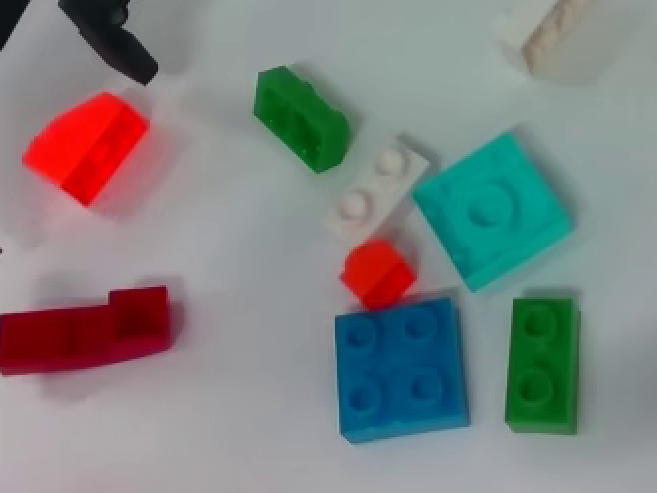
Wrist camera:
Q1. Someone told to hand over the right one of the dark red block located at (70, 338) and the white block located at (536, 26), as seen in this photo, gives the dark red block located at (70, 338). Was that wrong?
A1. yes

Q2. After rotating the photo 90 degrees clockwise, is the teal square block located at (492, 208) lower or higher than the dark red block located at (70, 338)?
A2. lower

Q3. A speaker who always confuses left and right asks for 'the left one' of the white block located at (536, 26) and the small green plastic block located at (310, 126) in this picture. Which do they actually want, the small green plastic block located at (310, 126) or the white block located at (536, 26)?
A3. the white block

